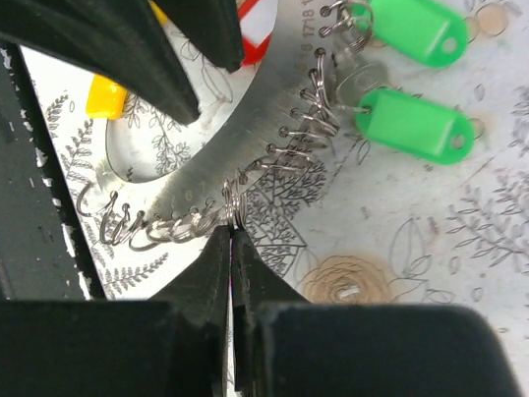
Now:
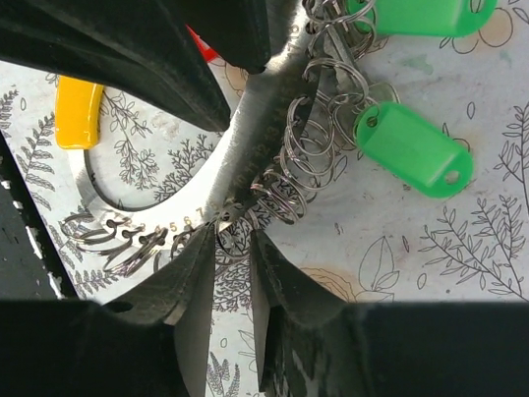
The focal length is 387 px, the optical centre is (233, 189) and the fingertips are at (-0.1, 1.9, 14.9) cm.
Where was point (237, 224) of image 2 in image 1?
[267, 212]
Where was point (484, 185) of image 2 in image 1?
[502, 162]
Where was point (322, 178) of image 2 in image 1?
[345, 163]
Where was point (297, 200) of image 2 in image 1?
[324, 186]
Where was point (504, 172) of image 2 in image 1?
[521, 148]
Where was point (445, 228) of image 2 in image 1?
[472, 207]
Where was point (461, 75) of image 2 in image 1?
[466, 61]
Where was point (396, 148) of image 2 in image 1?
[399, 126]
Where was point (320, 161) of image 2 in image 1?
[343, 146]
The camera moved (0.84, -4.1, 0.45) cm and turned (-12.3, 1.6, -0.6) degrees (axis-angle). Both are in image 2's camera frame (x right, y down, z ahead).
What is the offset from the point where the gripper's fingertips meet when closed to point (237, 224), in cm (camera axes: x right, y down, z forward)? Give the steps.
Match in image 1: (267, 212)
Lens distortion: small
Corrected for the turn = (267, 212) rotated by (12.3, -1.6, 0.6) degrees = (257, 129)
Disparity in y = 129 - 224 = -95 px
Pixels from centre = 129 - 189 = -60 px
Depth = (focal length · move down - pixels from centre · move ahead) / disparity = (387 · (-4.1) - (-60) · 0.45) / (-95) = (-1586.7 - (-27)) / (-95) = -1559.7 / (-95) = 16.4 cm
Right of the camera = (x - centre x) · depth / focal length = (237 - 233) · 16.4 / 387 = 0.2 cm
Down from the camera = (y - centre y) · depth / focal length = (224 - 189) · 16.4 / 387 = 1.5 cm
Offset = (right, down, depth) - fingertips = (0.2, 1.5, 16.4) - (-0.1, 1.9, 14.9) = (0.3, -0.4, 1.5) cm
Between the fingers? maybe
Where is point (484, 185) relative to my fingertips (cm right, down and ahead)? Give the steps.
Match in image 1: (502, 162)
Lens distortion: small
Corrected for the turn = (502, 162) rotated by (12.3, -1.6, 0.6) degrees = (497, 80)
Disparity in y = 80 - 185 = -105 px
Pixels from centre = 80 - 189 = -109 px
Depth = (focal length · move down - pixels from centre · move ahead) / disparity = (387 · (-4.1) - (-109) · 0.45) / (-105) = (-1586.7 - (-49.05)) / (-105) = -1537.65 / (-105) = 14.6 cm
Right of the camera ≈ 9.6 cm
Down from the camera ≈ -0.2 cm
Offset = (right, down, depth) - fingertips = (9.6, -0.2, 14.6) - (-0.1, 1.9, 14.9) = (9.7, -2.1, -0.3) cm
Between the fingers? no
